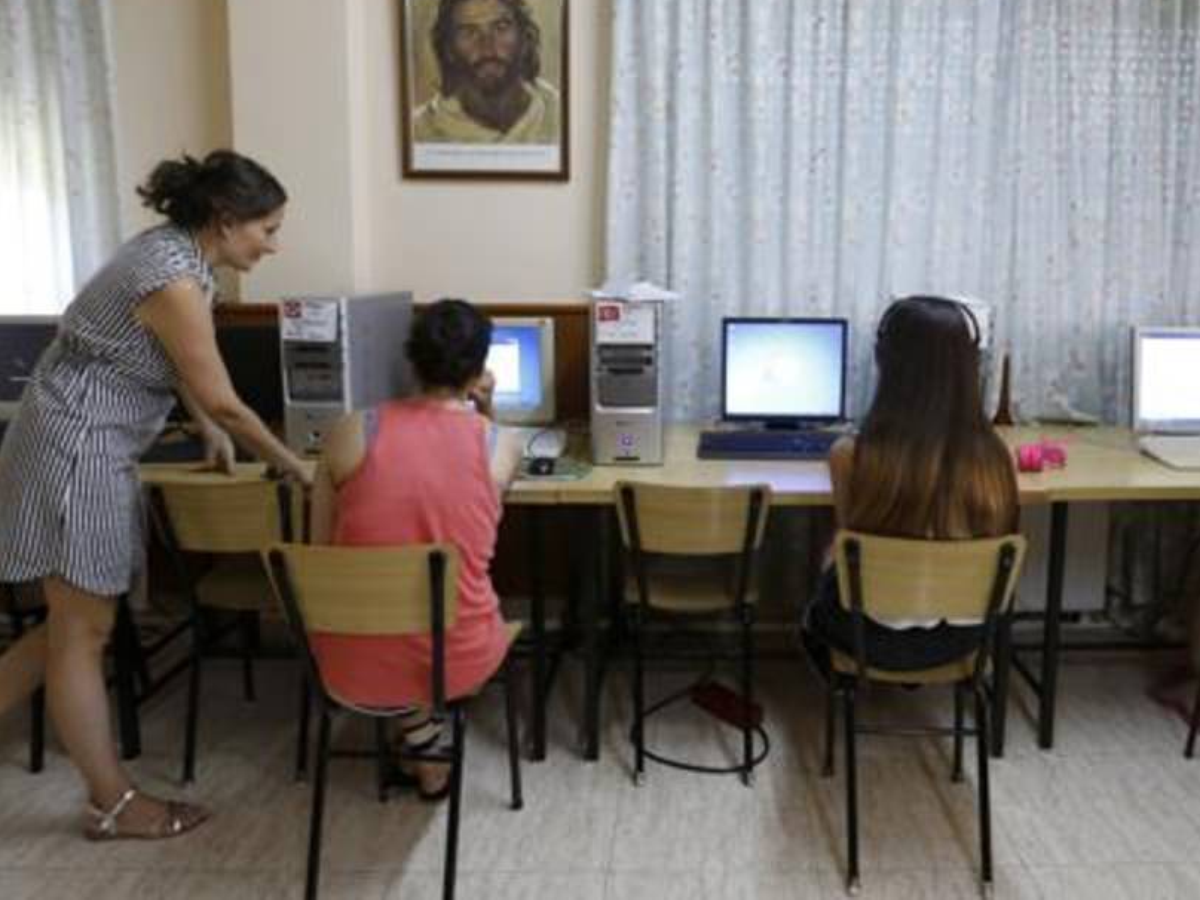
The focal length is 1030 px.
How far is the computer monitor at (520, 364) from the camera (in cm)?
319.7
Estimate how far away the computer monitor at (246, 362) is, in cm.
305.3
